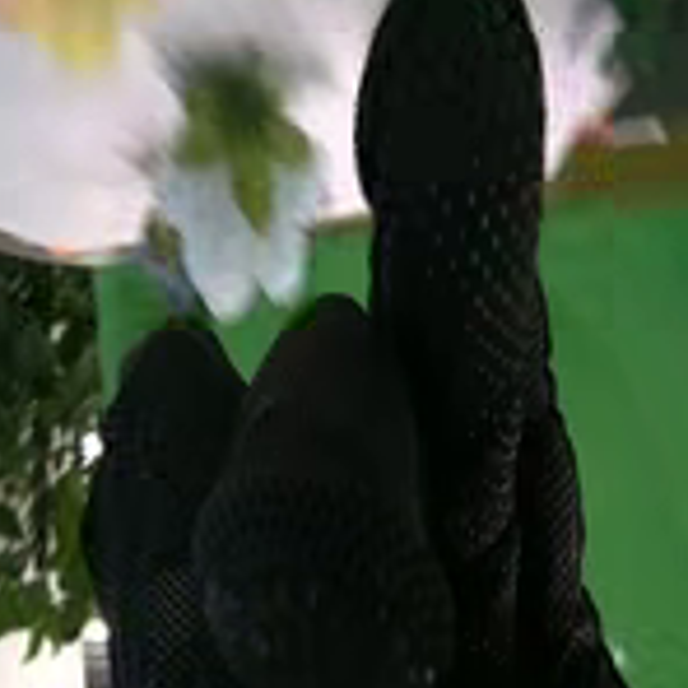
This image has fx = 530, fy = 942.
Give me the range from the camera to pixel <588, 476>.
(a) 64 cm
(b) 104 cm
(b)
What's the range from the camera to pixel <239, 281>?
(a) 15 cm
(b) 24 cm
(a)
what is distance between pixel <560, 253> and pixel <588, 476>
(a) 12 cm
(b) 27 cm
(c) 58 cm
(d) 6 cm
(b)
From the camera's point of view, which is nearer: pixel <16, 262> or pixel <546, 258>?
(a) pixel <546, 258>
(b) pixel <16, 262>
(a)
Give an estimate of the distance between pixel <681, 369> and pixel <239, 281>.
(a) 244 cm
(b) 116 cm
(b)
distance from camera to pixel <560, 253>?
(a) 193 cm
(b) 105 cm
(b)
